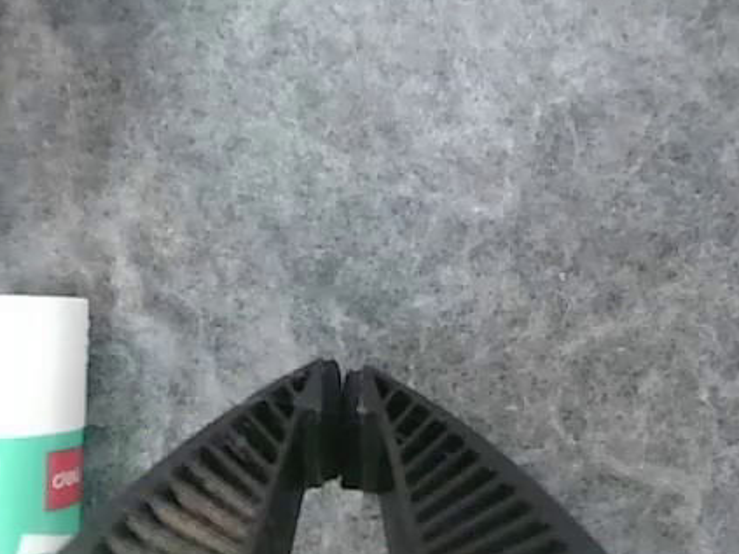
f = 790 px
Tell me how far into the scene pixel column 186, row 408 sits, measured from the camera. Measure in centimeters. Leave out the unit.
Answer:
13.8
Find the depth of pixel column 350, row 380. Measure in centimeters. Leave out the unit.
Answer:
13.2
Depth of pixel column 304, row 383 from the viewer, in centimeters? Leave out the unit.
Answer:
12.4
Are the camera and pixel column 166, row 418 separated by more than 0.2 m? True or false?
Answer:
False.
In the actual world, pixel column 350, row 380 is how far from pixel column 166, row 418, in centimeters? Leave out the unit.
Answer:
3.3
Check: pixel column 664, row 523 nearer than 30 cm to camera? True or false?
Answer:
True.
